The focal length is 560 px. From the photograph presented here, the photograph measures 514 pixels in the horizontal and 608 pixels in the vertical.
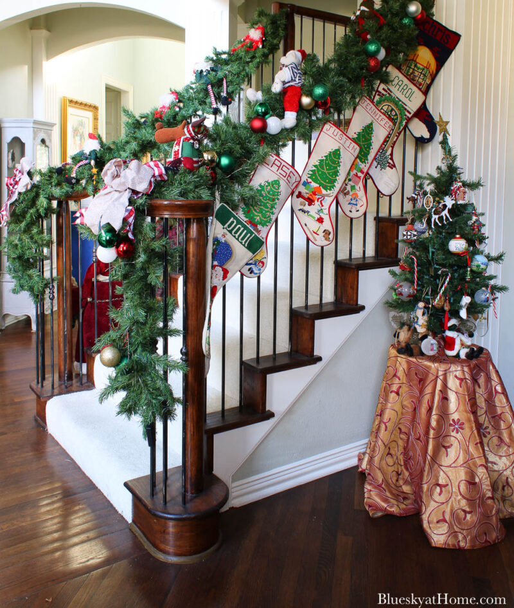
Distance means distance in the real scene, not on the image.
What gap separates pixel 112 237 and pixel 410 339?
4.58ft

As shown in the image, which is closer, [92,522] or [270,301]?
[92,522]

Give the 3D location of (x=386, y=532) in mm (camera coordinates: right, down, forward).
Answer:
(502, 884, 2188)

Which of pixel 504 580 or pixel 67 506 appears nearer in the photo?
pixel 504 580

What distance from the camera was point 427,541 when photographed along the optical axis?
213cm

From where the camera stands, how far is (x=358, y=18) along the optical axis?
238 cm

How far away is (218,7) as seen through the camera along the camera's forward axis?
14.1 ft

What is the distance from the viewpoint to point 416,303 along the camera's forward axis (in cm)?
245

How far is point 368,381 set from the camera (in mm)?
2797

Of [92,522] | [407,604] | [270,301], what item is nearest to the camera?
[407,604]

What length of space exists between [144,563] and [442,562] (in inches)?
41.3

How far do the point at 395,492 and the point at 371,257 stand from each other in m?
1.11

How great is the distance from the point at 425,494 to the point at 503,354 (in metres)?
1.22

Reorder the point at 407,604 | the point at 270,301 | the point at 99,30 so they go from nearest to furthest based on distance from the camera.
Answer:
the point at 407,604
the point at 270,301
the point at 99,30

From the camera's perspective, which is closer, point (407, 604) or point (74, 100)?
point (407, 604)

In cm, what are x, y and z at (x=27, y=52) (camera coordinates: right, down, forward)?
(-242, -265, 596)

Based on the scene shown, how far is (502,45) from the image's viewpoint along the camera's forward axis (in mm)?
2854

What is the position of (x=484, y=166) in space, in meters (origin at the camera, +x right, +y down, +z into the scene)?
(1.14, -0.68, 2.82)

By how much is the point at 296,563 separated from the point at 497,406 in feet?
3.47

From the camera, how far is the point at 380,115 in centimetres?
252

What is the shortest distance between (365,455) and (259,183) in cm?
140

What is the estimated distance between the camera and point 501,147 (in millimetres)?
2908

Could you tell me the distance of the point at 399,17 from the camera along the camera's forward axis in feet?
8.06
